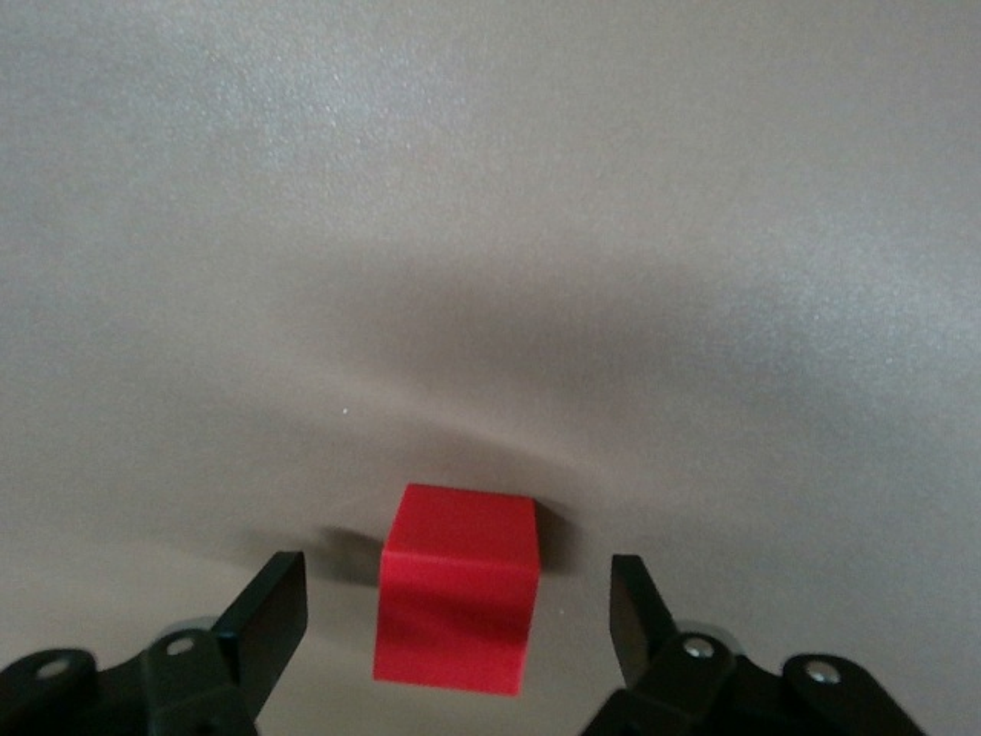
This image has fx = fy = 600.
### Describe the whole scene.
A plain red block rests on a pale, slightly shiny surface, with soft shadows around it. Two black gripper fingers reach in from the bottom corners, one on either side of the block. The rest of the surface is empty.

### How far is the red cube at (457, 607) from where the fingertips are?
4.1 cm.

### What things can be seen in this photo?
A red block, black gripper fingers, a pale grey surface

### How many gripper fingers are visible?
There are two gripper fingers visible.

